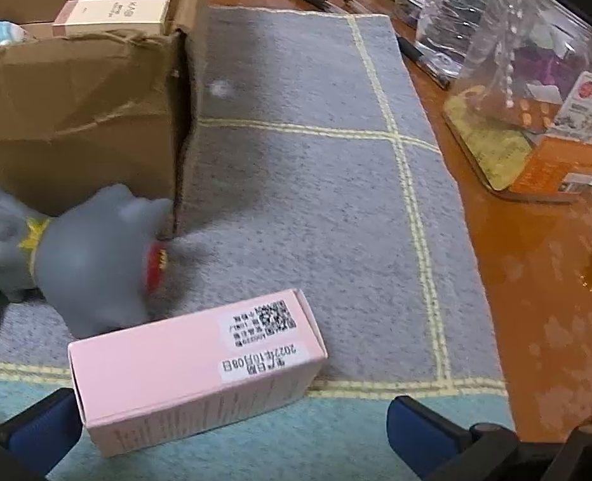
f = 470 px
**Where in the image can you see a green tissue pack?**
green tissue pack not visible

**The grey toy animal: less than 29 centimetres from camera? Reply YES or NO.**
YES

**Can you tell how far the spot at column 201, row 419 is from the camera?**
about 15 centimetres

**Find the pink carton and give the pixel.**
column 196, row 369

